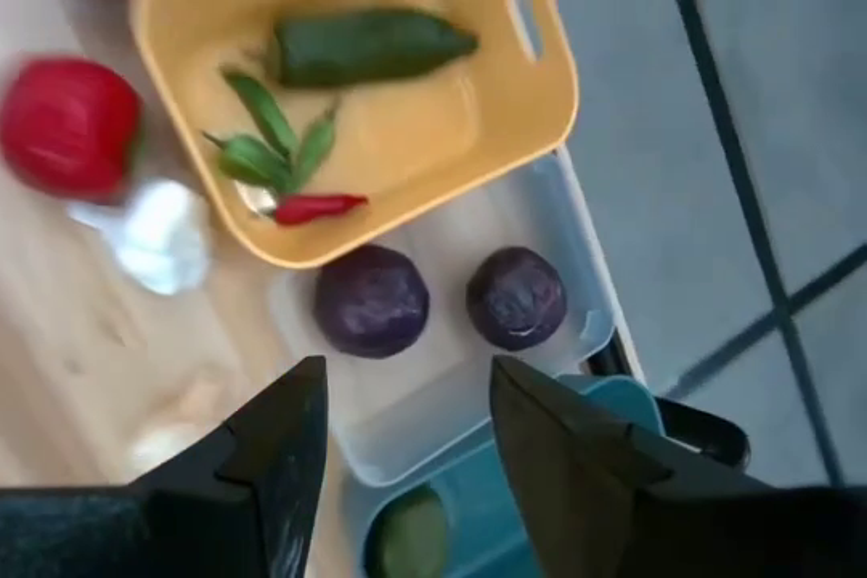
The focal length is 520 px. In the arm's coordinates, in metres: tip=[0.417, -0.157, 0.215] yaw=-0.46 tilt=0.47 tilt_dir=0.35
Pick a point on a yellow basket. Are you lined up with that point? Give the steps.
Yellow basket: pixel (440, 130)
Going straight down, the gripper lands at: (260, 315)
Error right in the picture ≈ 0.116 m
Error up in the picture ≈ 0.120 m
Picture right, in the arm's axes = (cos(yaw), sin(yaw)) = (cos(-0.46), sin(-0.46)) = (0.896, -0.444)
Picture up, in the arm's axes = (-sin(yaw), cos(yaw)) = (0.444, 0.896)
Move = error right · picture right + error up · picture up = 0.116 · (0.896, -0.444) + 0.120 · (0.444, 0.896) = (0.157, 0.056) m
Goal = tip + move = (0.417, -0.157) + (0.157, 0.056) = (0.574, -0.101) m
Distance to move = √(0.157² + 0.056²) = 0.167 m
Lined up (within 0.02 m)? 0.167 ≥ 0.02, so no
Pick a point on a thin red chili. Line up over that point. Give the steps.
Thin red chili: pixel (305, 207)
Going straight down, the gripper lands at: (260, 315)
Error right in the picture ≈ 0.024 m
Error up in the picture ≈ 0.064 m
Picture right, in the arm's axes = (cos(yaw), sin(yaw)) = (cos(-0.46), sin(-0.46)) = (0.896, -0.444)
Picture up, in the arm's axes = (-sin(yaw), cos(yaw)) = (0.444, 0.896)
Move = error right · picture right + error up · picture up = 0.024 · (0.896, -0.444) + 0.064 · (0.444, 0.896) = (0.050, 0.047) m
Goal = tip + move = (0.417, -0.157) + (0.050, 0.047) = (0.467, -0.110) m
Distance to move = √(0.050² + 0.047²) = 0.069 m
Lined up before moving (within 0.02 m)? 0.069 ≥ 0.02, so no
